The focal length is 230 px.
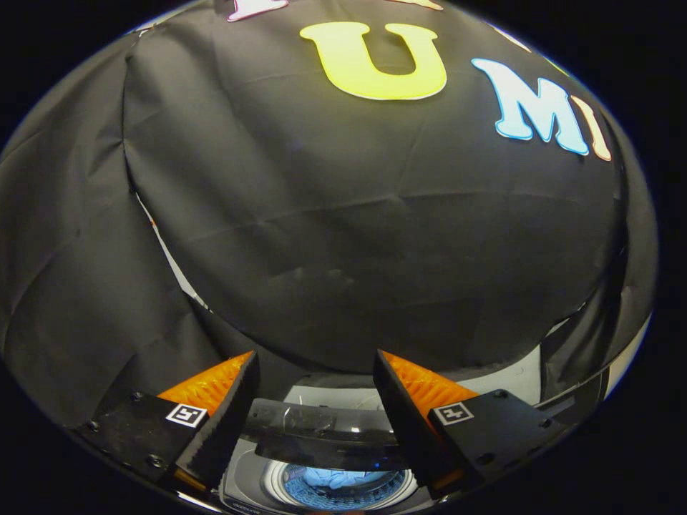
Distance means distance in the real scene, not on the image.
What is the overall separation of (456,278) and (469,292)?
2.77 inches

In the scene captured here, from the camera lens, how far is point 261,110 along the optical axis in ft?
0.97

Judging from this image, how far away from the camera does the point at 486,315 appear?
54.7 cm

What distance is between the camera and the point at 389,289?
1.641 feet

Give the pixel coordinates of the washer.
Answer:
(245, 493)

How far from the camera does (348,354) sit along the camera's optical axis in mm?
606

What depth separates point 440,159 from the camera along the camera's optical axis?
363 millimetres

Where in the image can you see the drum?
[350,490]

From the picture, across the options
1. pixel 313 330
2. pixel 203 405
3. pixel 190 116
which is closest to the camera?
pixel 203 405

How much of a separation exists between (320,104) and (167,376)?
72.8 centimetres

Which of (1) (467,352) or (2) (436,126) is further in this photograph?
(1) (467,352)

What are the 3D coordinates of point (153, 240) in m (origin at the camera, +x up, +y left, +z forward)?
(0.045, 0.407, 0.371)

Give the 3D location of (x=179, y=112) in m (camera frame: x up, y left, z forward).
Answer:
(0.321, 0.296, 0.256)

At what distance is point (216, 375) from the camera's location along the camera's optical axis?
0.10 meters

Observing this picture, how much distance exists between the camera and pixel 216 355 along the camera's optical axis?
0.46 meters

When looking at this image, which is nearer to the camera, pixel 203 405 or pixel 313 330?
pixel 203 405

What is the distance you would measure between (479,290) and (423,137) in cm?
43.1

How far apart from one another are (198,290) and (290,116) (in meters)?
0.48

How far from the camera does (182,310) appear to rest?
1.397ft
